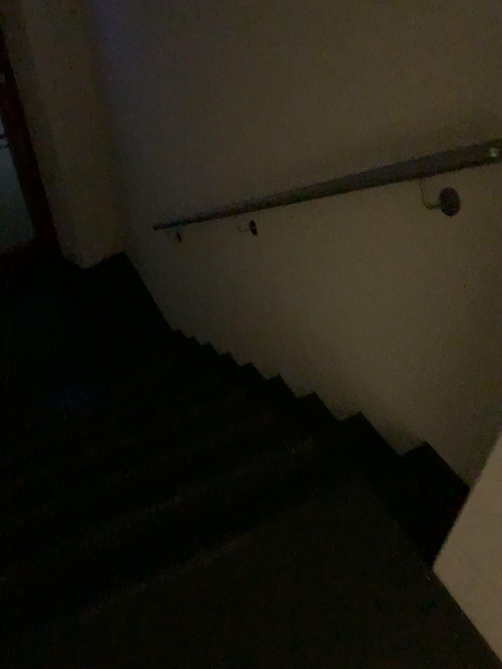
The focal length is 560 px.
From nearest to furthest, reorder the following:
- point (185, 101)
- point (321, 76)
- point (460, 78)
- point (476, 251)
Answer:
1. point (460, 78)
2. point (476, 251)
3. point (321, 76)
4. point (185, 101)

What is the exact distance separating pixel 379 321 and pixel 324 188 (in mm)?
408

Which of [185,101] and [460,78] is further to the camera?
[185,101]

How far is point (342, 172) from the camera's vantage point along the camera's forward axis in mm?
1539

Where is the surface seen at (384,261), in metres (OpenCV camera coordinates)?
(0.36, -0.18, 1.49)

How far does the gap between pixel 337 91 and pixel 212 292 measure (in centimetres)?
161

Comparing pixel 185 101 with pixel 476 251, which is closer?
pixel 476 251

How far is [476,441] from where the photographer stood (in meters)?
1.35

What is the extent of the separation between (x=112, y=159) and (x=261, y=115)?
8.87ft

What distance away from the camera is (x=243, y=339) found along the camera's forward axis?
272 centimetres

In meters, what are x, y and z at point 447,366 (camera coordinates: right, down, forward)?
(0.49, 0.09, 1.37)

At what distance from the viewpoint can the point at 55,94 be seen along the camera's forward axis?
3709 millimetres

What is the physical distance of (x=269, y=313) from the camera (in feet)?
7.60

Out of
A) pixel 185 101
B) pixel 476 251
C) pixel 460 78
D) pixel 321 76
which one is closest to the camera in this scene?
pixel 460 78

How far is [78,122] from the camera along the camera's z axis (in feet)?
13.0

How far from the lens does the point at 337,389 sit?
1.97 metres

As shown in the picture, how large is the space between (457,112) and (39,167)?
12.2 ft

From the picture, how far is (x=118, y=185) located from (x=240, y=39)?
9.05 feet

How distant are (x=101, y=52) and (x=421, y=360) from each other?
2.98 meters

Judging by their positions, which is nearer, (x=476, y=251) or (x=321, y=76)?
(x=476, y=251)

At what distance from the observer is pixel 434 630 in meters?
1.21

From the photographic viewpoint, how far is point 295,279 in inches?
78.7

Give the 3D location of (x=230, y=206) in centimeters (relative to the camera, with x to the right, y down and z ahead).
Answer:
(-8, -50, 230)
